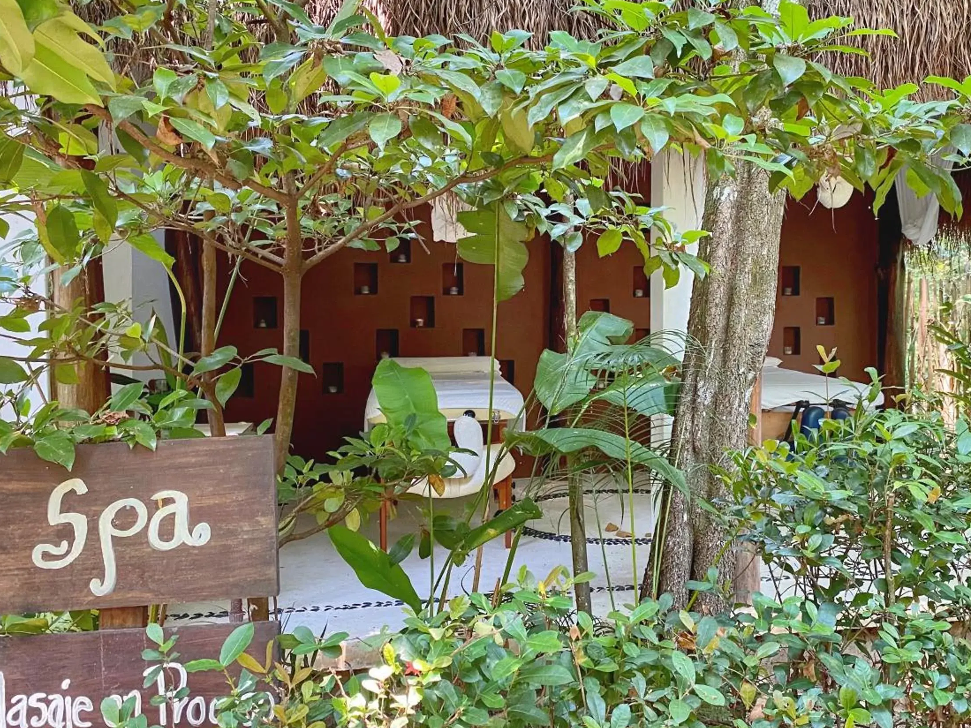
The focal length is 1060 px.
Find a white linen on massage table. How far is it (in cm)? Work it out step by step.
Position in the image: (462, 387)
Opposite edges: (371, 390), (524, 398)
Span in the image = sqrt((524 - 371)**2 + (398 - 390)**2) = 153 px
Actual span ~ 72.5 cm
Depth = focal length * actual span / span in the image = 1060 * 72.5 / 153 = 502.3 cm
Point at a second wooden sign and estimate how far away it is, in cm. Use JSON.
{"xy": [67, 696], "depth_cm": 193.2}
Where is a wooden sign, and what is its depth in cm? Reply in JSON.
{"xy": [112, 526], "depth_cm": 195.2}
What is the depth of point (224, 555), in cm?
196.9
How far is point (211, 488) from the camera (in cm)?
197.1
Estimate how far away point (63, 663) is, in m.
1.94
